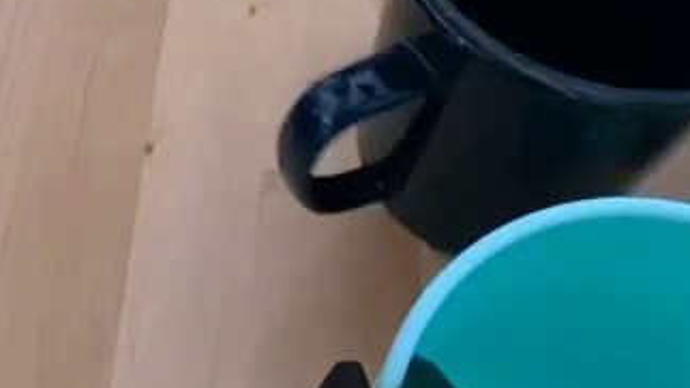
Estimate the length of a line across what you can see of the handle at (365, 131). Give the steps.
Real span ≈ 4.1 cm
Edge pixels: (284, 173), (439, 95)
Span in pixels = √((439 - 284)² + (173 - 95)²) = 174 px
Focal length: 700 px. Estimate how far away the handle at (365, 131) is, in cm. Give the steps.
Distance from the camera = focal length · real span / span in pixels = 700 · 4.1 / 174 = 16.5 cm
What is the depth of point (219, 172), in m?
0.274
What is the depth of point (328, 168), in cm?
27.9
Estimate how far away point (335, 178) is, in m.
0.198
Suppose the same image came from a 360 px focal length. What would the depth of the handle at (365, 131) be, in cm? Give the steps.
Distance from the camera = focal length · real span / span in pixels = 360 · 4.1 / 174 = 8.5 cm
